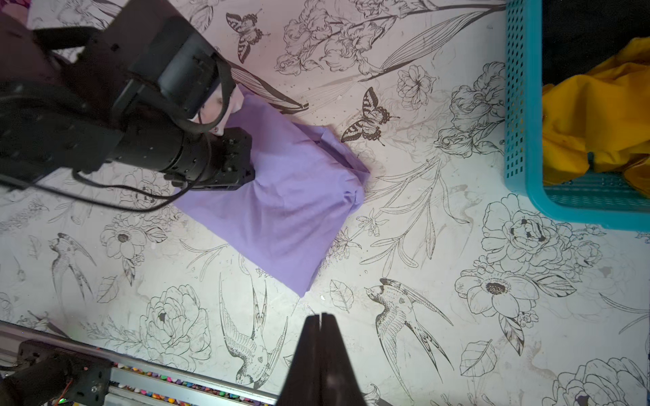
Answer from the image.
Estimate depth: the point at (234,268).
Roughly 0.38 metres
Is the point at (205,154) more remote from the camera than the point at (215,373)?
No
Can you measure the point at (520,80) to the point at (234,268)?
Roughly 0.46 metres
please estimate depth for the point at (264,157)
Roughly 0.35 metres
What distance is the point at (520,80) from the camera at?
Roughly 0.27 metres
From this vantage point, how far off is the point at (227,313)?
Roughly 0.37 metres
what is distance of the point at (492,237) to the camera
Roughly 0.31 metres
